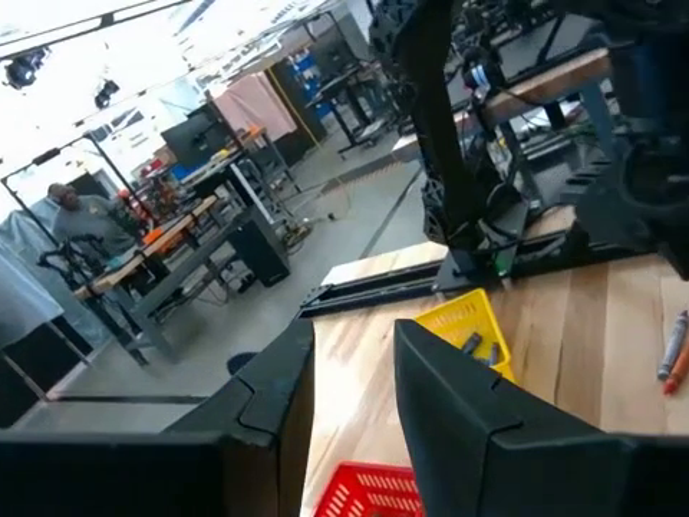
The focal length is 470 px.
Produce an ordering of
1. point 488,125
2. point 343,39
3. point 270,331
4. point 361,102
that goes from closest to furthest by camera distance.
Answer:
point 488,125 → point 270,331 → point 343,39 → point 361,102

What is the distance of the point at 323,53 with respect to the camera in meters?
5.271

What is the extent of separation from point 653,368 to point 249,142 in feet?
16.226

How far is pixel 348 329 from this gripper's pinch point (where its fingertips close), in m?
0.719

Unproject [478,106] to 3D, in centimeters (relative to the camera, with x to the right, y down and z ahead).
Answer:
(46.4, -52.8, 165.0)

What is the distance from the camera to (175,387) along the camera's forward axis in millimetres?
3308

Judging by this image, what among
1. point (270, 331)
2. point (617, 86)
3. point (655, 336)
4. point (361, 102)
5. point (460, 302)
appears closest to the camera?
point (617, 86)

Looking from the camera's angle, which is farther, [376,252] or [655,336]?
[376,252]

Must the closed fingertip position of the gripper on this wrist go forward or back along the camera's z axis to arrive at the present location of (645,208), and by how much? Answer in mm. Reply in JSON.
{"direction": "forward", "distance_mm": 197}

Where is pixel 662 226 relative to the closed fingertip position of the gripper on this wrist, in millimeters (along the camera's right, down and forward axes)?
(199, -41, 197)

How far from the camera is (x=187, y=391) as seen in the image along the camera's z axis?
3136mm

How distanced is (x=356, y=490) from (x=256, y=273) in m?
3.710

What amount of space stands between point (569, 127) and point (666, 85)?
2788 mm

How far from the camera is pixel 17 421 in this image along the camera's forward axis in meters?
4.205

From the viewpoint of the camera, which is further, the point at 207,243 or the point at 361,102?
the point at 361,102

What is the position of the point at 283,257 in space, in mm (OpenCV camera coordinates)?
(-557, -7, 4176)

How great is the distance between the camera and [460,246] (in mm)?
698

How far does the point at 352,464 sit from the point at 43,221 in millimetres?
4133

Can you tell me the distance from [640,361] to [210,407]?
513 mm

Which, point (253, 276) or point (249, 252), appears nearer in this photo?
point (249, 252)

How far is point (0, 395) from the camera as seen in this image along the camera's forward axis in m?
4.146

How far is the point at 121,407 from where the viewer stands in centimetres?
349.2

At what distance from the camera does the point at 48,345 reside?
4577 millimetres

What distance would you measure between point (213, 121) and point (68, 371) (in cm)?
301.5

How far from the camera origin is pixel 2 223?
3.994 meters

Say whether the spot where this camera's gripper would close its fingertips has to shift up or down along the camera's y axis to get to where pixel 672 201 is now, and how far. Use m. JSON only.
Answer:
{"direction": "up", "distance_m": 0.056}

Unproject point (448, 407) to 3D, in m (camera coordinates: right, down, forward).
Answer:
(0.016, 0.023, 0.073)
